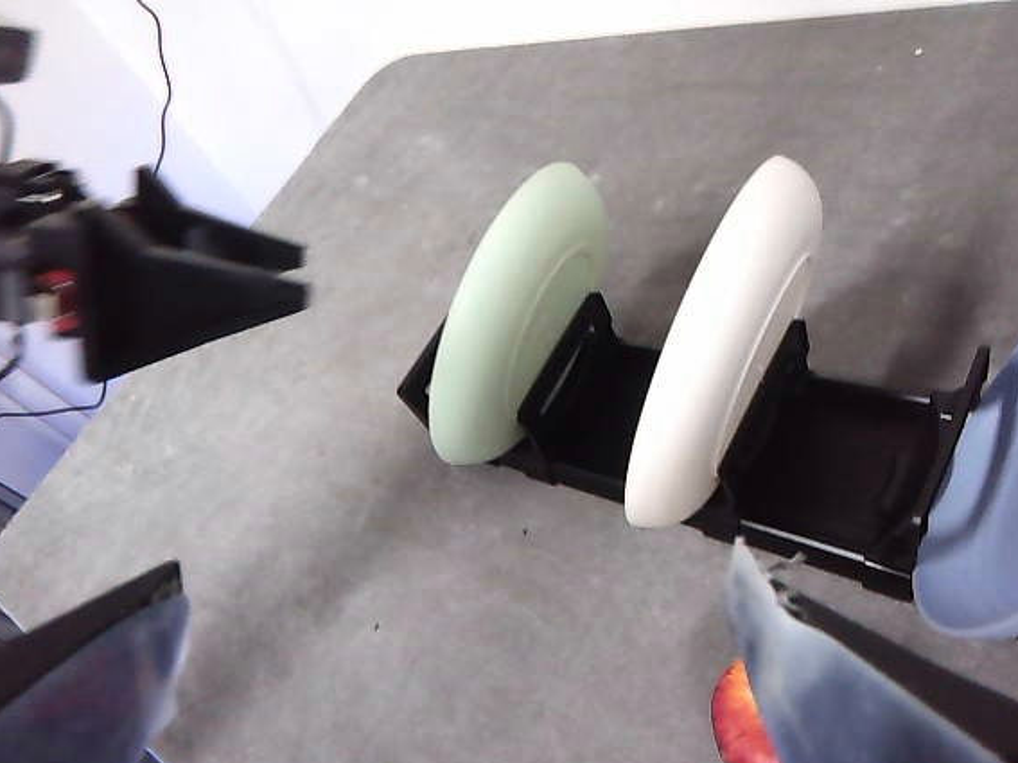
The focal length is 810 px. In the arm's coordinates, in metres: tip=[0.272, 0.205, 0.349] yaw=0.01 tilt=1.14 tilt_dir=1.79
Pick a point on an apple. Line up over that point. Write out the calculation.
Apple: at (744, 744)
Spot straight below the gripper: below the picture
Offset right in the picture ~ 0.016 m
Offset up in the picture ~ 0.065 m
Picture right, in the arm's axes = (cos(yaw), sin(yaw)) = (cos(0.01), sin(0.01)) = (1.000, 0.010)
Picture up, in the arm's axes = (-sin(yaw), cos(yaw)) = (-0.010, 1.000)
Move = offset right * picture right + offset up * picture up = 0.016 * (1.000, 0.010) + 0.065 * (-0.010, 1.000) = (0.015, 0.065) m
Goal = tip + move = (0.272, 0.205) + (0.015, 0.065) = (0.287, 0.270) m
Length of the move = sqrt(0.015**2 + 0.065**2) = 0.067 m
Already lined up (within 0.02 m)? 0.067 >= 0.02, so no
